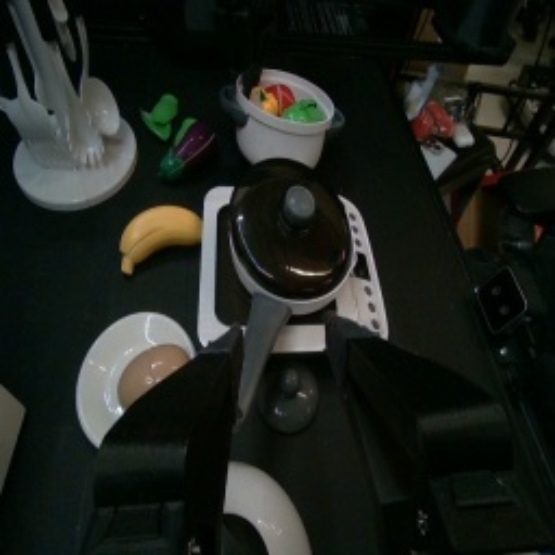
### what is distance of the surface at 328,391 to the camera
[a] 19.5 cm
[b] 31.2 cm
b

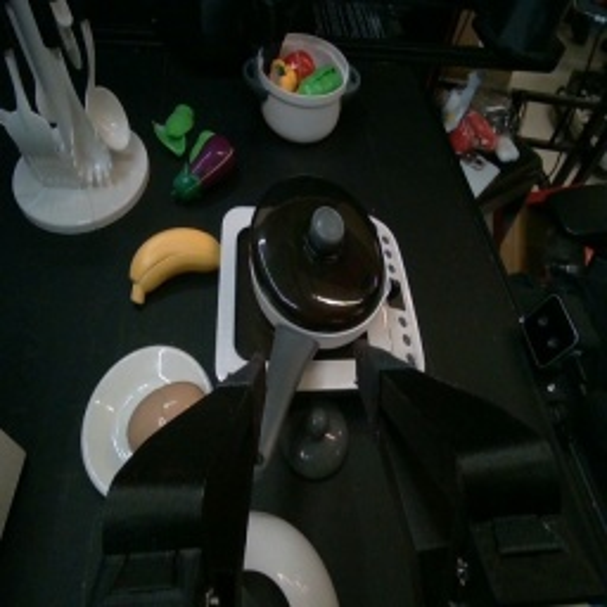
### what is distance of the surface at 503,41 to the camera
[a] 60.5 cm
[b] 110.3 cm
a

